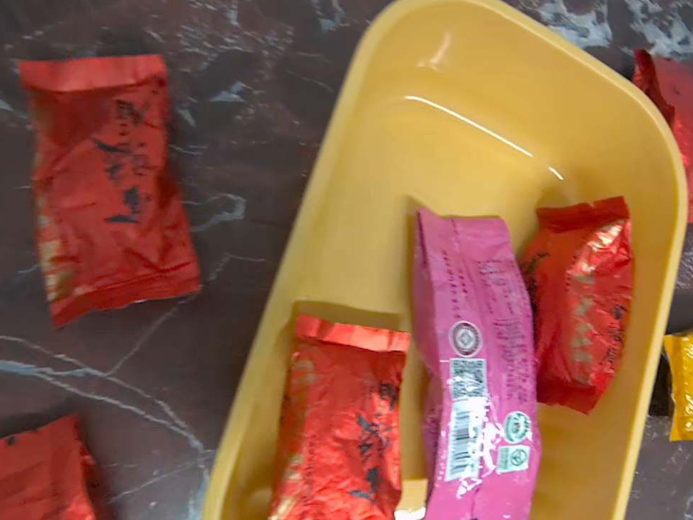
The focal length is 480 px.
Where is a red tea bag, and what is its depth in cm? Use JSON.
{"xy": [118, 255], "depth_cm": 17.8}
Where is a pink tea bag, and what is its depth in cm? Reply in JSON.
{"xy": [474, 332], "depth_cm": 21.4}
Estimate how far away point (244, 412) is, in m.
0.158
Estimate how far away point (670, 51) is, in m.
0.312
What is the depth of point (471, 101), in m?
0.246
